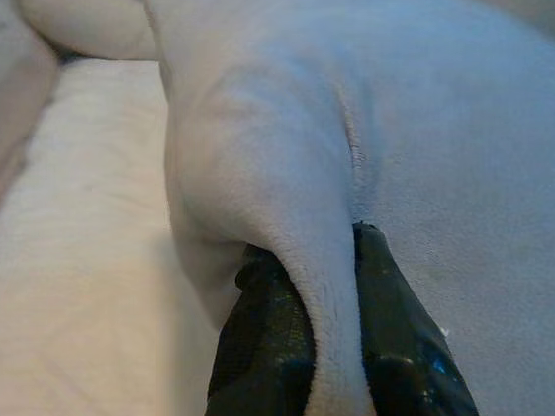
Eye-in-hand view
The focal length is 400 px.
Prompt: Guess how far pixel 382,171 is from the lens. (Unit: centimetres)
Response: The estimated depth of pixel 382,171 from the camera is 10.6 centimetres.

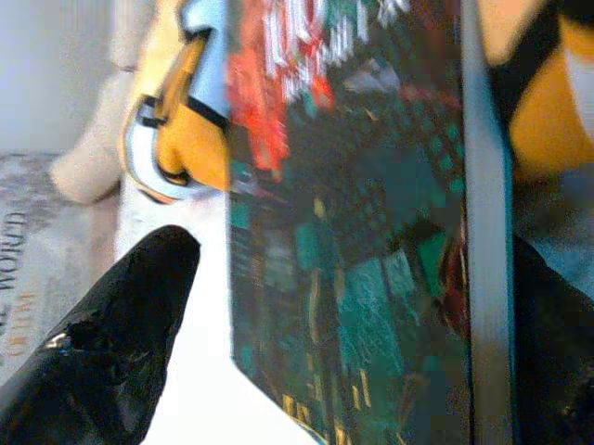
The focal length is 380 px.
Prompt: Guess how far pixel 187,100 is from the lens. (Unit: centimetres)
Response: The estimated depth of pixel 187,100 from the camera is 21.3 centimetres.

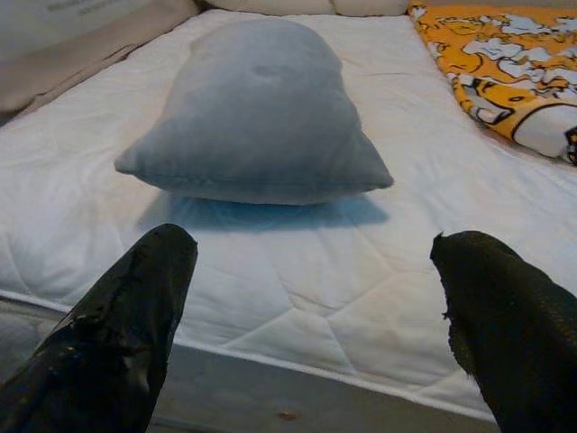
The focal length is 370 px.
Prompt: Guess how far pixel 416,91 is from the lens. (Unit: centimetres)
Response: The estimated depth of pixel 416,91 from the camera is 69.9 centimetres.

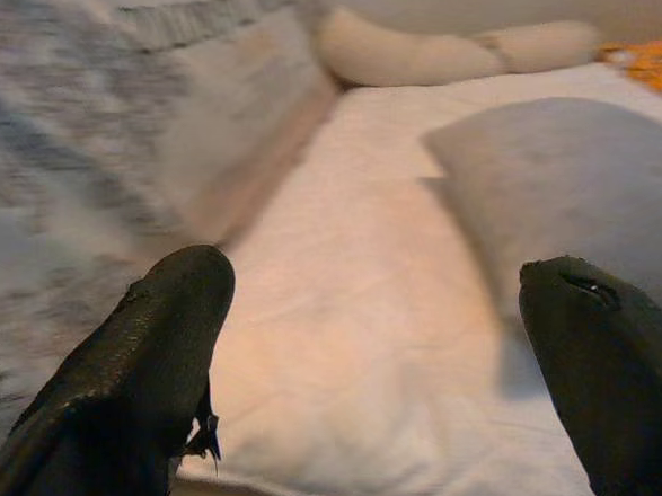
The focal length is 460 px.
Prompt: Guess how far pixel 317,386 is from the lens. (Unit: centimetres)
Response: The estimated depth of pixel 317,386 from the camera is 41.6 centimetres.

